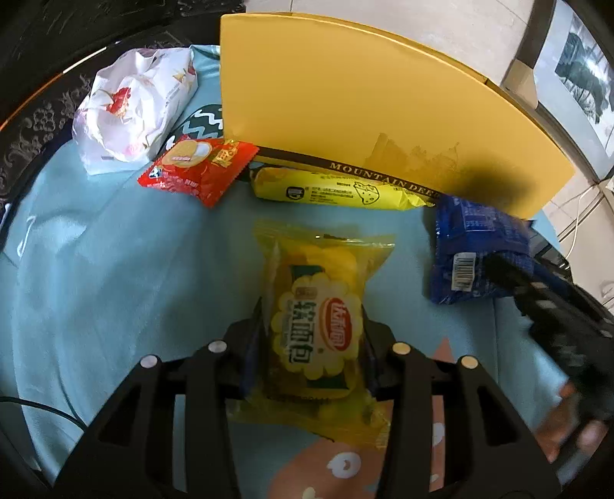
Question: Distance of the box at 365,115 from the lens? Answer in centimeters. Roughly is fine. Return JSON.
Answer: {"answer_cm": 13}

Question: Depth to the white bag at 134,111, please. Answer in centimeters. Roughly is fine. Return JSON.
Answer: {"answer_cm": 15}

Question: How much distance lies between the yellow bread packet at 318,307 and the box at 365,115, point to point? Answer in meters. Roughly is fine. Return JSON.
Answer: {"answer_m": 0.12}

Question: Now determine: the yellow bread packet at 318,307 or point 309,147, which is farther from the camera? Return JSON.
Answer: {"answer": "point 309,147"}

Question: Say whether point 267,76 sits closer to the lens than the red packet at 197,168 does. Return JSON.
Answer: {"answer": true}

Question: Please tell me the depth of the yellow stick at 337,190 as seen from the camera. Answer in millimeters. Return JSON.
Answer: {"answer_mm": 153}

